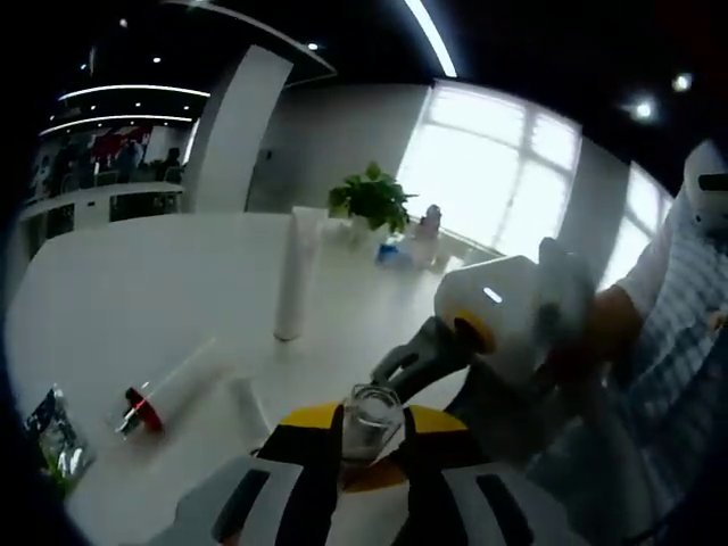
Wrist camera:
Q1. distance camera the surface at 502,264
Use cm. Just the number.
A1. 10.6

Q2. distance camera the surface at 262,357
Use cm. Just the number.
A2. 27.5

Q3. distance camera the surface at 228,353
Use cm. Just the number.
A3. 25.7

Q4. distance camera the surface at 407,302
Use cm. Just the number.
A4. 59.8

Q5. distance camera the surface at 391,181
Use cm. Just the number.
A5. 99.9

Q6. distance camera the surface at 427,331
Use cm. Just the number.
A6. 16.9

